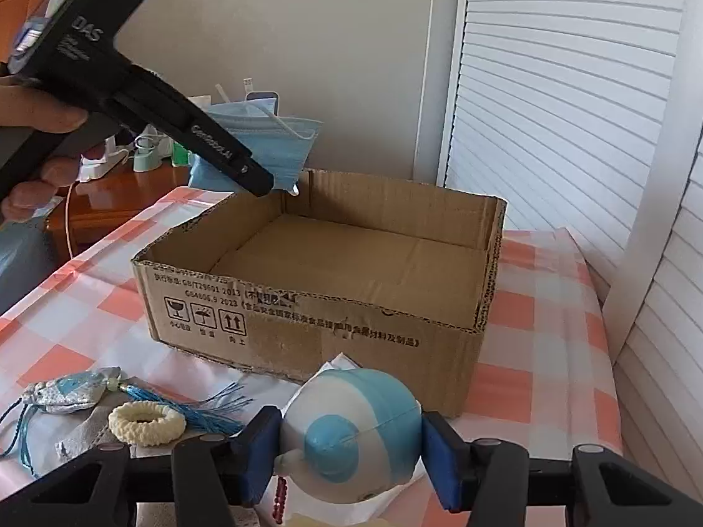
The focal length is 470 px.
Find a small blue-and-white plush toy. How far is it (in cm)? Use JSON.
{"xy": [352, 428], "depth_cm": 11.7}
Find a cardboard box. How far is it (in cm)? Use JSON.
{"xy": [379, 270], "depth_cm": 44.3}
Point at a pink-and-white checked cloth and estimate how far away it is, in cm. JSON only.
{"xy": [542, 383], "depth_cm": 33.5}
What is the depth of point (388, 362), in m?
0.291
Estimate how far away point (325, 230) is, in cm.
50.8
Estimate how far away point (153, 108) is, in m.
0.183
